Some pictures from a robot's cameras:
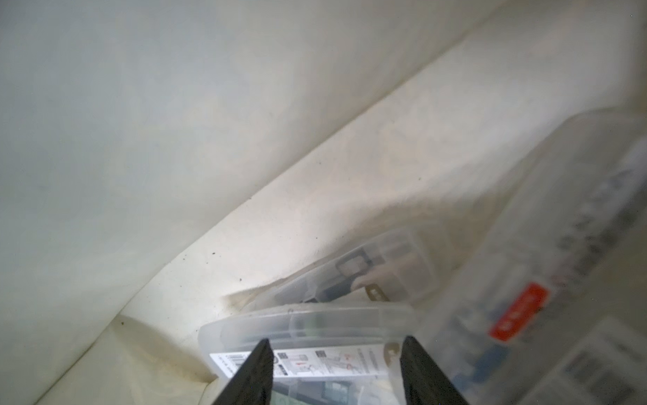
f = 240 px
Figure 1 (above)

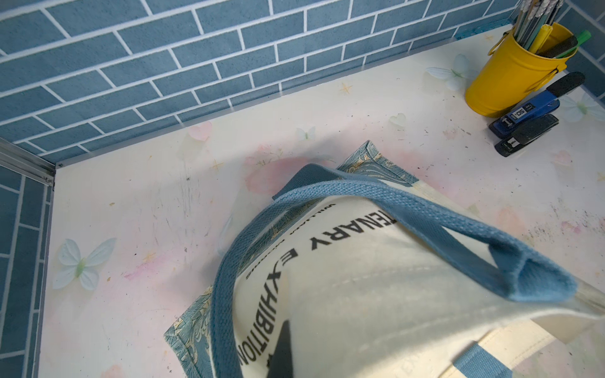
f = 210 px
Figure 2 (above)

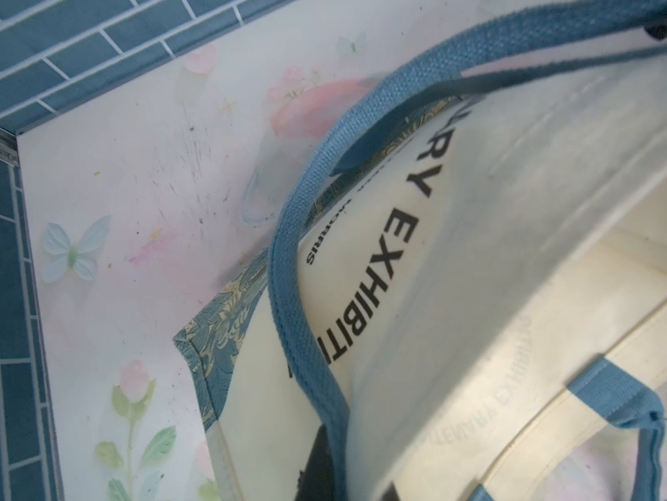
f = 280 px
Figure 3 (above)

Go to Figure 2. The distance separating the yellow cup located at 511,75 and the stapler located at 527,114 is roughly 8.2cm.
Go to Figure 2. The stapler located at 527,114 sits 38.1cm from the camera.
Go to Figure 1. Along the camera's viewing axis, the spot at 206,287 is 17.0cm out.
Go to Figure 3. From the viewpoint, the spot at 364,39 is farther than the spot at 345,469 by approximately 34.1cm.
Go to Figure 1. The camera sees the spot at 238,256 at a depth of 16.0cm.
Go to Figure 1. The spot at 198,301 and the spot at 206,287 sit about 1.6cm from each other.
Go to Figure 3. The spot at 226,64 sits 43.8cm from the camera.
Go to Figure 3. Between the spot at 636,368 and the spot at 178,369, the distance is 44.9cm.
